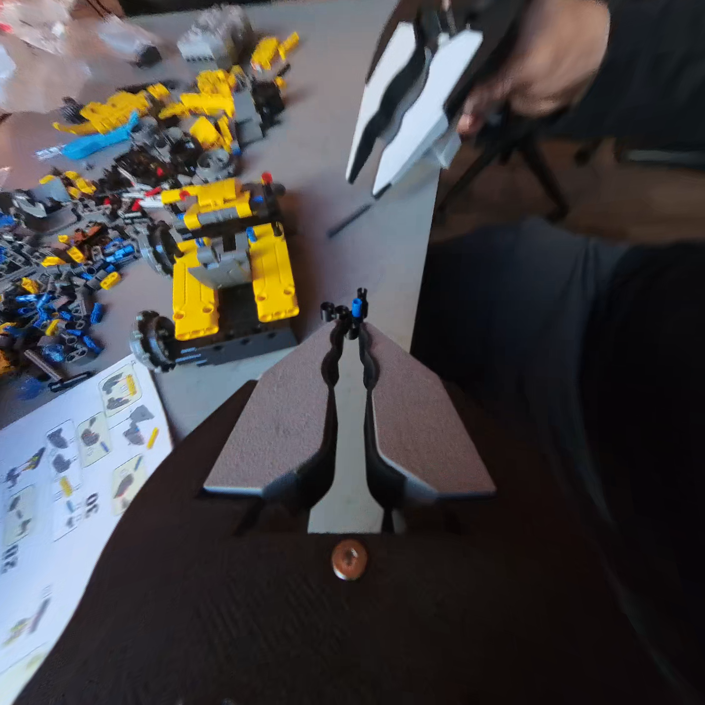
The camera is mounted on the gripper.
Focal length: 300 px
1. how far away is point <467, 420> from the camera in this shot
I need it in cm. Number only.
8.1
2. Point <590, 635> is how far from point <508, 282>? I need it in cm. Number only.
32.1
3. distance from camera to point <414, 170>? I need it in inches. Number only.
10.0
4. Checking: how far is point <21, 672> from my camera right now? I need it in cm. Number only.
13.0
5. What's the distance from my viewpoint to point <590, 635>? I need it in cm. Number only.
4.4
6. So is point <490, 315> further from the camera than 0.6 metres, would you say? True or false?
False
